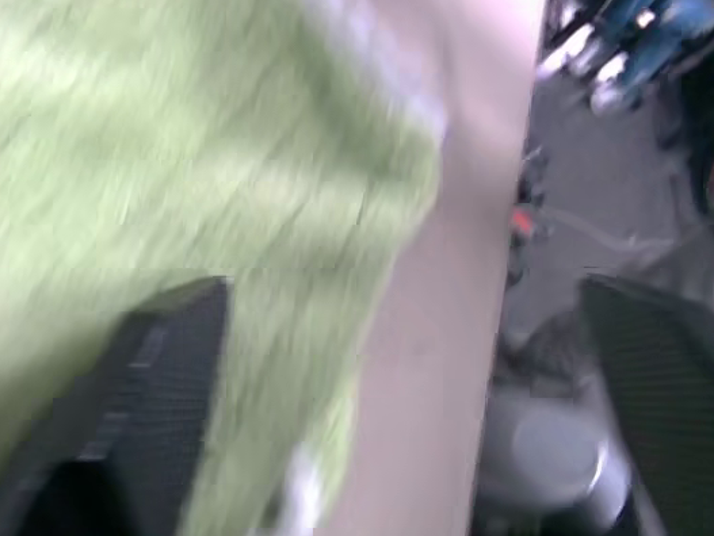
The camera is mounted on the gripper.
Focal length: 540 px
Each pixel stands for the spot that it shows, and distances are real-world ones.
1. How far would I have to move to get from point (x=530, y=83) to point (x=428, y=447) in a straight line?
Looks like 9.1 inches.
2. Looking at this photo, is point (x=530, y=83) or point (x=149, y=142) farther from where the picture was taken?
That's point (x=530, y=83).
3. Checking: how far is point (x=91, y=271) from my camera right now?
Roughly 3.7 inches.
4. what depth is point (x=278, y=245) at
Depth: 4.7 inches.
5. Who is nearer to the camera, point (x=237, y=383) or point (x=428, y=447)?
Point (x=237, y=383), it seems.
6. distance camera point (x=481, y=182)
About 9.1 inches.
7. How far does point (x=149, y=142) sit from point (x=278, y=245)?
Straight line: 1.4 inches.
